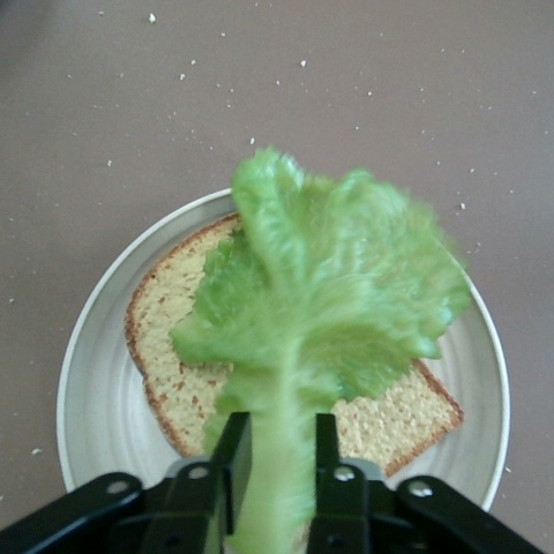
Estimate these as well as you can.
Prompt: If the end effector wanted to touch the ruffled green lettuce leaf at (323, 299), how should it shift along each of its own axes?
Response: right 15mm, up 50mm and forward 20mm

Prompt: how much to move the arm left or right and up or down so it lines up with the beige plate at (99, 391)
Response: left 82mm and up 8mm

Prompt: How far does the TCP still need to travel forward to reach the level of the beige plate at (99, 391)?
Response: around 30mm

